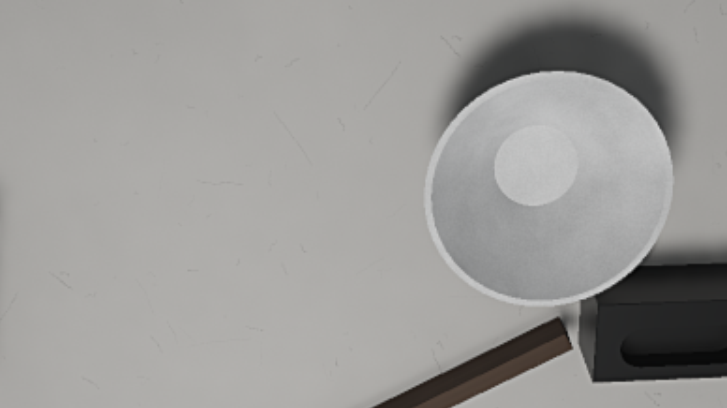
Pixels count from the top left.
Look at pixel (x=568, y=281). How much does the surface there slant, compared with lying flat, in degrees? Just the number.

53

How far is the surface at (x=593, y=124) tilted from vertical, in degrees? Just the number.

39

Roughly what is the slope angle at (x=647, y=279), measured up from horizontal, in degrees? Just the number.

90

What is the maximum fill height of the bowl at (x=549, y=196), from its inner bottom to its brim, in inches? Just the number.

1.2

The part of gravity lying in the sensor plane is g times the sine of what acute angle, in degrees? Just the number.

22

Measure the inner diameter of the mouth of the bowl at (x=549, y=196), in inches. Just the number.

3.2

